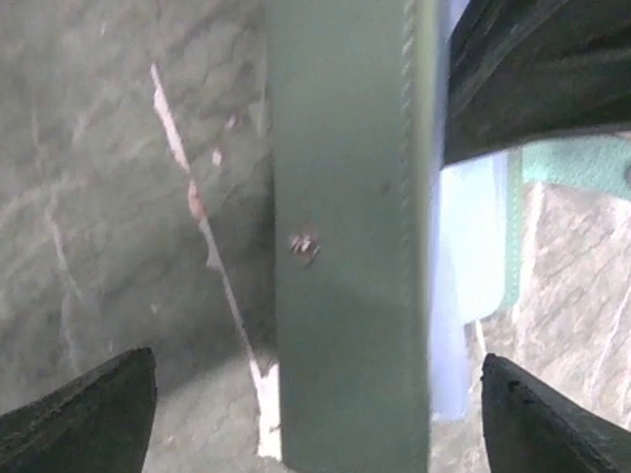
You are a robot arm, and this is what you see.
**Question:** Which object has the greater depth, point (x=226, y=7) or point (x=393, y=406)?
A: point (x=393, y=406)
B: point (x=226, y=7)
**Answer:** B

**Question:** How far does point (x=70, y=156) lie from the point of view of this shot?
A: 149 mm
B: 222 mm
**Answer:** A

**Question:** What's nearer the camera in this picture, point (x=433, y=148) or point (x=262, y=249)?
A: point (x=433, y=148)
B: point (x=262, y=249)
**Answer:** A

